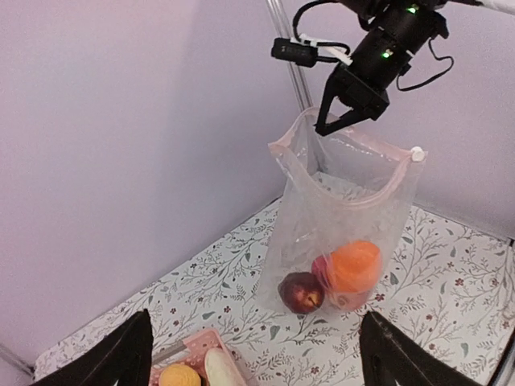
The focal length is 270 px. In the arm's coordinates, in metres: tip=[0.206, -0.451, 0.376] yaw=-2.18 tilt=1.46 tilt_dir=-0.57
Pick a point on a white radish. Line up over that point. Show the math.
White radish: pixel (221, 366)
Spot straight below the gripper: below the image
Error right in the image ≈ -0.157 m
Error up in the image ≈ 0.120 m
Image right, in the arm's axes = (cos(yaw), sin(yaw)) = (cos(-2.18), sin(-2.18)) = (-0.572, -0.820)
Image up, in the arm's axes = (-sin(yaw), cos(yaw)) = (0.820, -0.572)
Move = error right × image right + error up × image up = -0.157 × (-0.572, -0.820) + 0.120 × (0.820, -0.572) = (0.188, 0.060) m
Target = tip + move = (0.206, -0.451) + (0.188, 0.060) = (0.394, -0.391) m
Distance to move = √(0.188² + 0.060²) = 0.197 m
Lined up to begin with (within 0.02 m)? 0.197 ≥ 0.02, so no
